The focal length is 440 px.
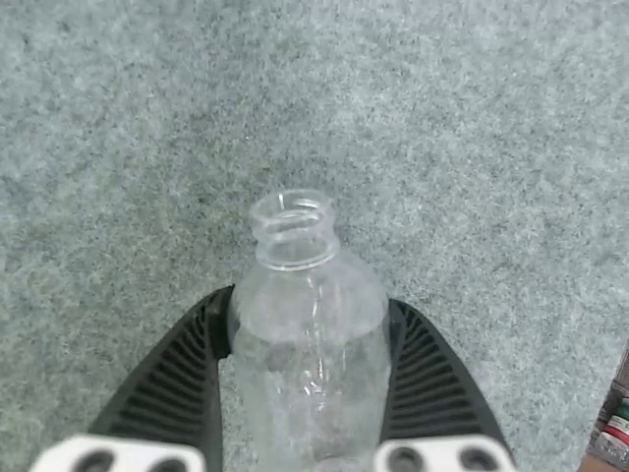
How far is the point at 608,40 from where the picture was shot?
212 mm

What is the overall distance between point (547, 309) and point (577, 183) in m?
0.058

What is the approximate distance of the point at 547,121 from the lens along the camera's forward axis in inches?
7.88

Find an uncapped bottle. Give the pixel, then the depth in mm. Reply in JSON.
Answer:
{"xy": [306, 344], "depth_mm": 117}

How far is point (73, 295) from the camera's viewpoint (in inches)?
6.49

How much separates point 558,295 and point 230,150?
0.149 meters

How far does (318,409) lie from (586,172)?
160 millimetres

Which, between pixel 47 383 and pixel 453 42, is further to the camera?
pixel 453 42

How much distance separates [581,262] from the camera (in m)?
0.191

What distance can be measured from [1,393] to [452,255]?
177 millimetres

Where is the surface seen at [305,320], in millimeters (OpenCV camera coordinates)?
(-5, 22, 118)

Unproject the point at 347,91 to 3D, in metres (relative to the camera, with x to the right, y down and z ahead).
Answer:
(0.010, -0.062, 0.191)

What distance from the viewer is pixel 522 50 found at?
0.672 feet

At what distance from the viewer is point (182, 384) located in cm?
9.7

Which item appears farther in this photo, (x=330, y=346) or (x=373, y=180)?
(x=373, y=180)

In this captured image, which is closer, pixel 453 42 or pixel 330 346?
pixel 330 346

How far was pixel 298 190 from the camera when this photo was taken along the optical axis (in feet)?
0.590

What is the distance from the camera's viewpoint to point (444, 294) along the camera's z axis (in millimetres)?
181
